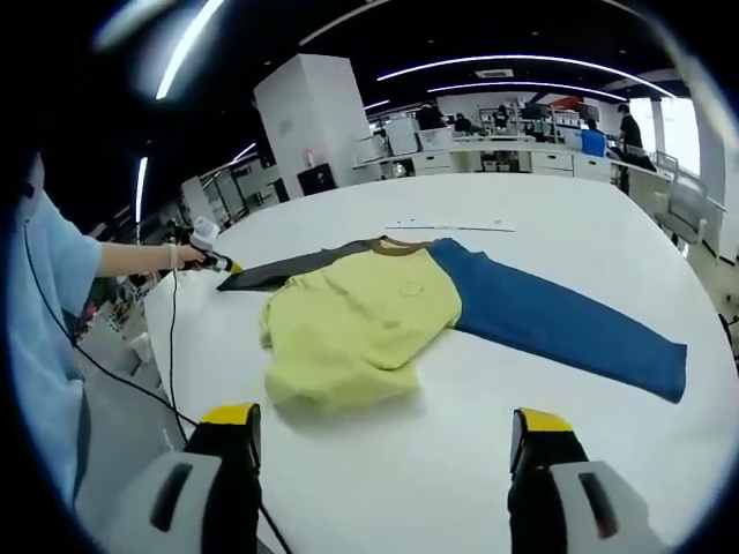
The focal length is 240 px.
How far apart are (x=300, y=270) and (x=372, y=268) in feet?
0.55

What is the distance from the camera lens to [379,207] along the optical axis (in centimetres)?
73.6

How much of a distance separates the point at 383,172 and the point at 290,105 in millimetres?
1565

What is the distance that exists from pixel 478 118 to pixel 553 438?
21.935 ft

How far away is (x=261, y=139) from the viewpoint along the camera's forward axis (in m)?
2.66

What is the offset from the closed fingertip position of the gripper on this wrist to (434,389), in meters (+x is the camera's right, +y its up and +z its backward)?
(0.038, -0.033, -0.083)

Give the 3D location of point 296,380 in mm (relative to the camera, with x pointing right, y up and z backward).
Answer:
(-76, -76, -195)

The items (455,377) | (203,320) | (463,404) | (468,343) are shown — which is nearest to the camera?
(463,404)

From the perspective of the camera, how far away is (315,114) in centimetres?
211.7

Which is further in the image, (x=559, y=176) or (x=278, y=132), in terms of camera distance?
(x=278, y=132)

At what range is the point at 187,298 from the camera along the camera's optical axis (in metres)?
0.60

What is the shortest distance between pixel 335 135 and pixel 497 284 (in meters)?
2.86

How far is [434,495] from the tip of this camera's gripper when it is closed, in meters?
0.10

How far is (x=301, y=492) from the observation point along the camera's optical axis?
0.15 metres

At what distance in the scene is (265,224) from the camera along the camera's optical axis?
1.07m

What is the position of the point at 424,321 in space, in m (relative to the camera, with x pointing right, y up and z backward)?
(0.047, -0.030, -0.267)

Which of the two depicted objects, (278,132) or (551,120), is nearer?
(278,132)

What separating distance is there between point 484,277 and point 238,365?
1.228 ft

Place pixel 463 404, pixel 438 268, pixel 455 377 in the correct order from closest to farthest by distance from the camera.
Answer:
pixel 463 404 → pixel 455 377 → pixel 438 268

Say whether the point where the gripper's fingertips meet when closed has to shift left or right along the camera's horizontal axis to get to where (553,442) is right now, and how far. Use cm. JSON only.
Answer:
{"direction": "right", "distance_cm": 5.2}

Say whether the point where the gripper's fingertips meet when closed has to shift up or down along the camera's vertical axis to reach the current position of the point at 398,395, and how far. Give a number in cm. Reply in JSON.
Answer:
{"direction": "down", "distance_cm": 4.0}

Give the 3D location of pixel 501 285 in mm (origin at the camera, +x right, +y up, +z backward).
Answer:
(159, 11, -297)

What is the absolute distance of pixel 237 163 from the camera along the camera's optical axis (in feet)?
15.30

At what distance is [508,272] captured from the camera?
0.31 m

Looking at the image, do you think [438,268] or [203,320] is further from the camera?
[203,320]

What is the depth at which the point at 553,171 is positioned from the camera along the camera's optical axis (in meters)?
1.54

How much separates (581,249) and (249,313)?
2.008 ft
